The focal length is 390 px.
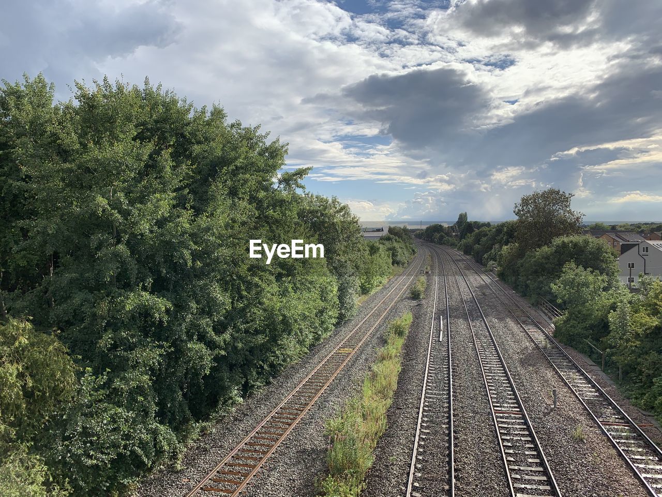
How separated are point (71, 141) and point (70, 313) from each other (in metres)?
5.54

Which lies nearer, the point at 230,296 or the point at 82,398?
the point at 82,398

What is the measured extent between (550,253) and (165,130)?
113 feet

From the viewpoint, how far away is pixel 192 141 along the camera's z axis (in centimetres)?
1819

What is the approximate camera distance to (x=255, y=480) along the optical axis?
11375mm

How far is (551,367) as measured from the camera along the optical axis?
19188 mm

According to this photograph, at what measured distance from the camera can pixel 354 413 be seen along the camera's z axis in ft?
46.5

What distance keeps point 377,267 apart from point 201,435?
35.5 metres

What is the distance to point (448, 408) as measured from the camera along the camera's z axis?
15.2 metres

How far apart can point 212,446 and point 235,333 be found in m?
4.35

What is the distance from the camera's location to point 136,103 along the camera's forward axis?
15820 mm

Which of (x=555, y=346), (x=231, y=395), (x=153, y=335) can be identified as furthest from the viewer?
(x=555, y=346)

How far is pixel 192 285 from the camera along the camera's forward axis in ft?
47.2

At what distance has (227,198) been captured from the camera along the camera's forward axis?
17578mm

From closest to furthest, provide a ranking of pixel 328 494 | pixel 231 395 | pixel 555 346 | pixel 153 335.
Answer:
pixel 328 494 < pixel 153 335 < pixel 231 395 < pixel 555 346

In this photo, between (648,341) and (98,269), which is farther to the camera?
(648,341)

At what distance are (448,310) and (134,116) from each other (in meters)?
27.0

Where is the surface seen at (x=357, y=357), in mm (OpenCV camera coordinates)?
(1459, 6080, 21609)

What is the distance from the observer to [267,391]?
1797 cm

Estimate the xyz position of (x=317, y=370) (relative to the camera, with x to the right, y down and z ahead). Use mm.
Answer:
(-710, 6310, 20047)

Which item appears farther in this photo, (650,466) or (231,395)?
(231,395)

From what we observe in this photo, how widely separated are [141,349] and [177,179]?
6.07 m

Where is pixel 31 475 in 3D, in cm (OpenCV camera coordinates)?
(-706, 535, 912)
